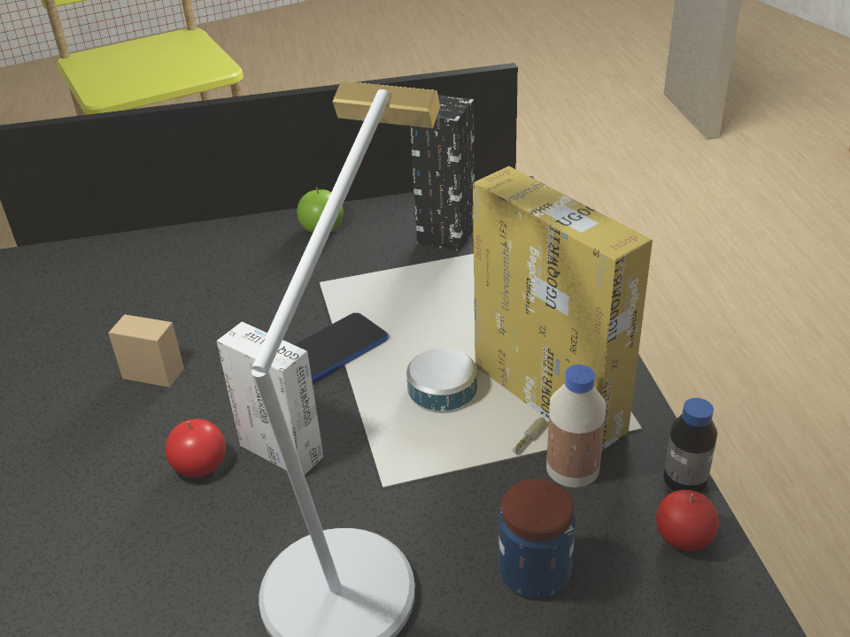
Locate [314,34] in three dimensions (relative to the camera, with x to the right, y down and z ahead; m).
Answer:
(-0.469, -1.211, 4.052)

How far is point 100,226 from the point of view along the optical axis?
1632 millimetres

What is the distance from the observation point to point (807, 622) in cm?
171.2

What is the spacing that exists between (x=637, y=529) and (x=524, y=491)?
16.1 cm

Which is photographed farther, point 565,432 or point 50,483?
point 50,483

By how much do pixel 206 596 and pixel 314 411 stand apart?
22.1 cm

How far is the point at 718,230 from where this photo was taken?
2730mm

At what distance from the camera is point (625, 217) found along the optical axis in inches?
110.49

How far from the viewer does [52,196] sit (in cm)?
158.3

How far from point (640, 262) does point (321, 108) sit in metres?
0.804

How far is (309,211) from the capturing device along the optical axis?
142.1 cm

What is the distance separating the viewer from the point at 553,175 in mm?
3017

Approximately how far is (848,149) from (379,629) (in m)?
2.715

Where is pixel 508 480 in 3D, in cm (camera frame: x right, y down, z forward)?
(9.2, 17.9, 104.9)

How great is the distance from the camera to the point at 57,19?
2.684 m

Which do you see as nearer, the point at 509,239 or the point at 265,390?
the point at 265,390

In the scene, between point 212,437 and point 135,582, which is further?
point 212,437
